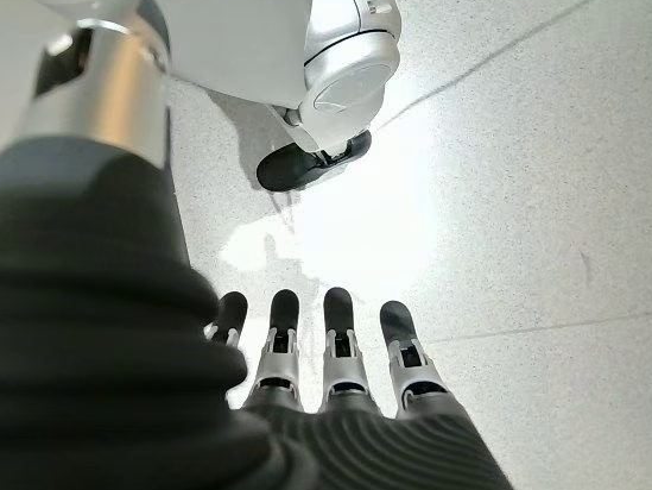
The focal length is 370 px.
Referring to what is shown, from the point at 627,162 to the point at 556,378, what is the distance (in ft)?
1.124

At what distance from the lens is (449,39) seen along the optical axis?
577mm

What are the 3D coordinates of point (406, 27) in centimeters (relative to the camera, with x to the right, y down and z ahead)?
(12.0, -32.8, 56.9)

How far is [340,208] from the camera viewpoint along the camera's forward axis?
1.932ft

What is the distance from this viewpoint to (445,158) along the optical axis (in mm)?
589

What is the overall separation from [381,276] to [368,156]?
0.624 feet

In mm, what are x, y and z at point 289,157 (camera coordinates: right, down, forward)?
(-56, -132, 551)

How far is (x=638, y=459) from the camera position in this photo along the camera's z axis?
0.636m

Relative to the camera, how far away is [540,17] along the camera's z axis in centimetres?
58.2

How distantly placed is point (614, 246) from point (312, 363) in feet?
1.608

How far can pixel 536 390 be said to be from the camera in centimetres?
62.6

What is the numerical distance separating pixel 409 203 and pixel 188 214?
0.350 metres

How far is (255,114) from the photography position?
57.3cm

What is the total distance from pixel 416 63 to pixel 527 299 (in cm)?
40.0

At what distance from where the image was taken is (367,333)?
1.987 feet

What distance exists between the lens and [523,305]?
614mm

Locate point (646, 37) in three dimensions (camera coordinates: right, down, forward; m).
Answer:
(0.466, -0.305, 0.583)

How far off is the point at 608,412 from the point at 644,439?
6.8 centimetres
